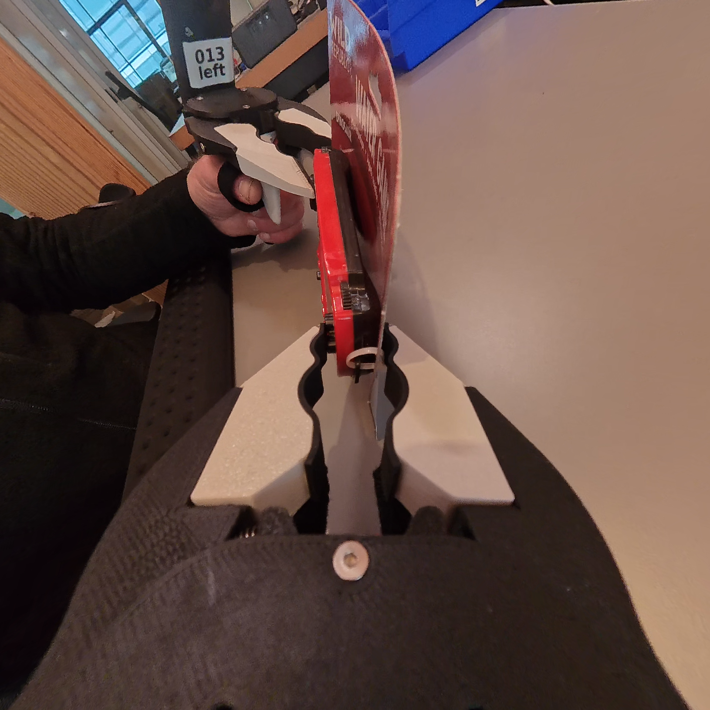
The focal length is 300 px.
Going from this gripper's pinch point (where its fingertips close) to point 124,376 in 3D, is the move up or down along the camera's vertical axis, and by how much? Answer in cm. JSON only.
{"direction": "down", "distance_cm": 3.8}

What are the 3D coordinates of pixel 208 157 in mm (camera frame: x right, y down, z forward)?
(-125, -169, 255)

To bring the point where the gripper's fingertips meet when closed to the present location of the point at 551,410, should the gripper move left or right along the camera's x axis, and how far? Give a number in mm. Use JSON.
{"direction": "right", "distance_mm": 95}

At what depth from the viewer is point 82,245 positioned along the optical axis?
34.2 centimetres

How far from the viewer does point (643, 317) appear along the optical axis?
14.8 cm

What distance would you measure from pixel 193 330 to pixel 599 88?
1.392 ft

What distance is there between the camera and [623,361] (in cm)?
14.2

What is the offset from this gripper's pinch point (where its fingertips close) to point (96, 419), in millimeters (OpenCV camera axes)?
(-239, 74, 122)

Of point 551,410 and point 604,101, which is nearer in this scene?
point 551,410

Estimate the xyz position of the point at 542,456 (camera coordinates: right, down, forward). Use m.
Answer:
(0.045, 0.024, 0.072)

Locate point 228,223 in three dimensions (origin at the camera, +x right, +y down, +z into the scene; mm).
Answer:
(-132, -137, 311)

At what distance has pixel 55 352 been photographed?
0.920 ft

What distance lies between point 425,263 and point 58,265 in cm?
42.3

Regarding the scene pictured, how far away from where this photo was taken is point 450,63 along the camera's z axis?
0.413 meters

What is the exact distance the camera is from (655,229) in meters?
0.168

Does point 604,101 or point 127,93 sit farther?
point 127,93

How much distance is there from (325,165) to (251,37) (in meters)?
0.703

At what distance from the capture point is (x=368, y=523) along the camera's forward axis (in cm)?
15.7

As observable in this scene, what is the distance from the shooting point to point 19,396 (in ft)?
0.787

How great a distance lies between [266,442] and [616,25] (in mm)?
479

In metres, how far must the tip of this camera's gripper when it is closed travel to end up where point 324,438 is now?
0.084

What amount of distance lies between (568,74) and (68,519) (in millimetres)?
587

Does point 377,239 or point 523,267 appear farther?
point 523,267

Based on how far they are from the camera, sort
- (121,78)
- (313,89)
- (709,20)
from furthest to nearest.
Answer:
(121,78)
(313,89)
(709,20)

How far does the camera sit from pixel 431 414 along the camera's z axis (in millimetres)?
83

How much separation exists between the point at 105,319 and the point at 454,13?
2397mm

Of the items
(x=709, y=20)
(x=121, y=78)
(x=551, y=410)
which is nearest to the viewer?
(x=551, y=410)
